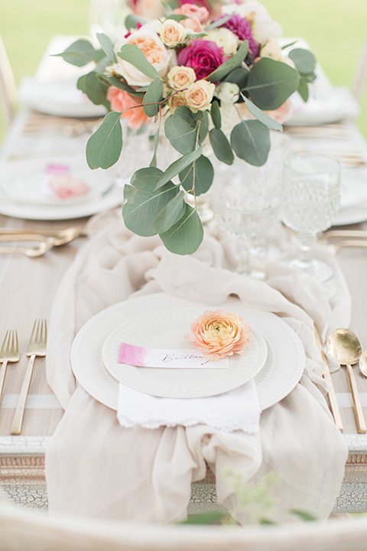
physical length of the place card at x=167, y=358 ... 12 cm
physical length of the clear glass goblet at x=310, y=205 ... 16 cm
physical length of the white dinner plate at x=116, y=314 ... 26 cm
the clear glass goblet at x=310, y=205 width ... 8 cm
